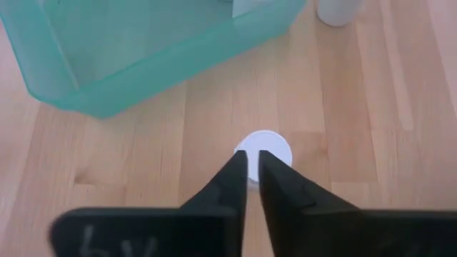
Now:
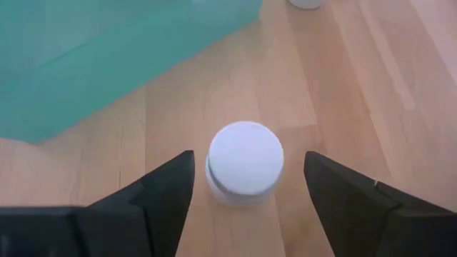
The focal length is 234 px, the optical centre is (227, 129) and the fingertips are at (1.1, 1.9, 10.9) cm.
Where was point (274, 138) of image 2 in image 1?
[285, 142]
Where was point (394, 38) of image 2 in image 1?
[409, 64]
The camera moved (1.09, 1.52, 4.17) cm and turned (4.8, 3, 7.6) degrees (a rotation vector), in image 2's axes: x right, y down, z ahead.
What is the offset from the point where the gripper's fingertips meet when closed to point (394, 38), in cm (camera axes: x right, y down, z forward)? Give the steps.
In image 1: (409, 64)
Lens distortion: small
Corrected for the turn = (409, 64) rotated by (-4.8, -3, -7.6) degrees = (378, 65)
Shift in y = 65 - 38 = 27 px
Pixels from centre = 65 - 129 = -64 px
Depth = (focal length × move down - pixels from centre × move ahead) / shift = (234 × 1.52 - (-64) × 4.17) / 27 = (355.68 - (-266.88)) / 27 = 622.56 / 27 = 23.1 cm
Right of the camera ≈ 16.7 cm
Down from the camera ≈ -9.0 cm
From the fingertips = (right, down, depth) - fingertips = (16.7, -9.0, 23.1) - (1.1, 1.9, 10.9) = (15.6, -10.9, 12.2) cm
Would the fingertips close on that exact spot? no
